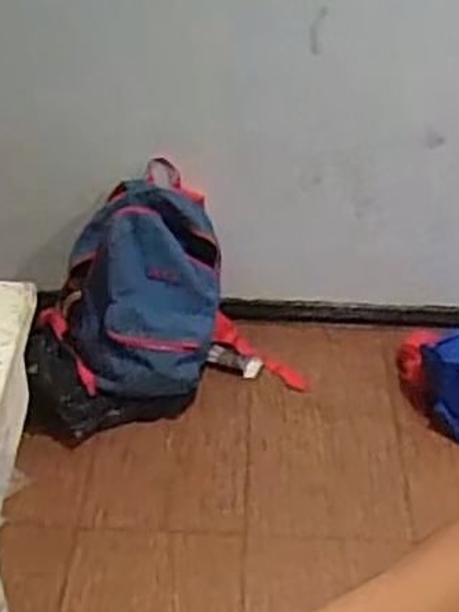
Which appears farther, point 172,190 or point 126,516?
point 172,190

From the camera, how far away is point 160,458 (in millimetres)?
1700

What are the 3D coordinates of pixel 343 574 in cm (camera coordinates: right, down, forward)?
(19.3, 45.2, 152.6)

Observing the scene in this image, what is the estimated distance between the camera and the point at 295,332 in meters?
1.97

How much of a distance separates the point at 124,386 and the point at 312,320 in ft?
1.59

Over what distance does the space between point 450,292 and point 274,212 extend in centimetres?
44.1

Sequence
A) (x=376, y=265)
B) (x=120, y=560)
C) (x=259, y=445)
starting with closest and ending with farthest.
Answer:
1. (x=120, y=560)
2. (x=259, y=445)
3. (x=376, y=265)

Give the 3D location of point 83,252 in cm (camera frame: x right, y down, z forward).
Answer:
(-28.2, -10.3, 171.9)

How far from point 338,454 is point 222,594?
14.46 inches

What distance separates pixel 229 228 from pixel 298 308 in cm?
26.5

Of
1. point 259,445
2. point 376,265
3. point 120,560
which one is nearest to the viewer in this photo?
point 120,560

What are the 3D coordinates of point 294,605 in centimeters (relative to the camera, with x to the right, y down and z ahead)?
(10.6, 49.0, 147.8)

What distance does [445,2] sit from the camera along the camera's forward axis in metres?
1.49

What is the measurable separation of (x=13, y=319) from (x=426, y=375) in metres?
1.25

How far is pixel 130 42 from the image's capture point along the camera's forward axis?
1.40 m

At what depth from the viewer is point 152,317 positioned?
171.2cm

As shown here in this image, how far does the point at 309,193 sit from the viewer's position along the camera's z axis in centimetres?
173.9

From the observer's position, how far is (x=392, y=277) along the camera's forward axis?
1.91 metres

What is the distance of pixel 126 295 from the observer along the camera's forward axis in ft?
5.55

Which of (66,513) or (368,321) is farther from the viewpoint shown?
(368,321)

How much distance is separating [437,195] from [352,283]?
10.92 inches

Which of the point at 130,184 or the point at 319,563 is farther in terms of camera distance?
the point at 130,184

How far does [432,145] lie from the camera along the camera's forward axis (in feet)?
5.48
